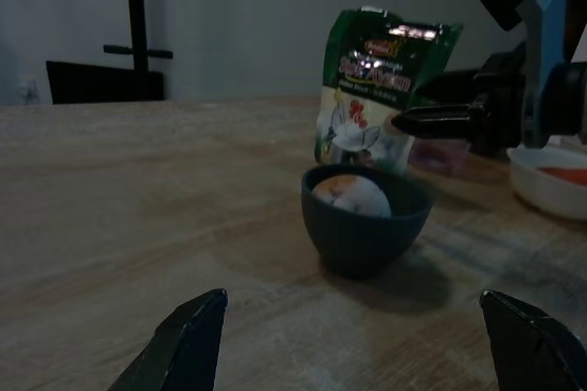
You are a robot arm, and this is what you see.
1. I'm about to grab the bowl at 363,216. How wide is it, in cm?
About 8.4 centimeters.
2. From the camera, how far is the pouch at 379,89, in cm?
About 45.8 centimeters.
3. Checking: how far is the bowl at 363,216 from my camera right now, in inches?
About 10.8 inches.
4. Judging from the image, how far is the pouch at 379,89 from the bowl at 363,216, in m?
About 0.238 meters.
